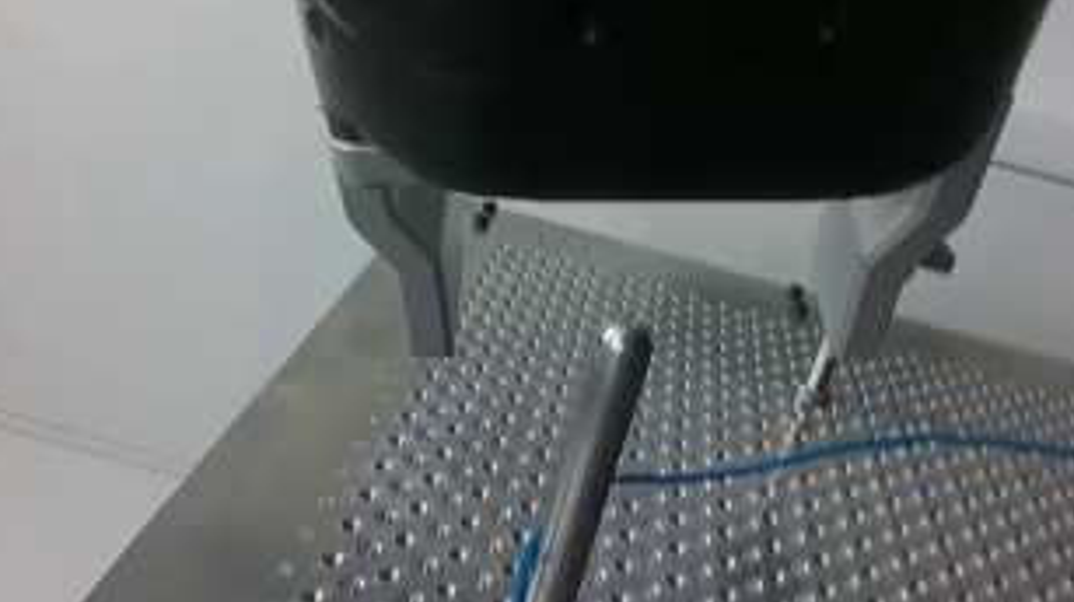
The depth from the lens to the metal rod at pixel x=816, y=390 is 0.572 meters.
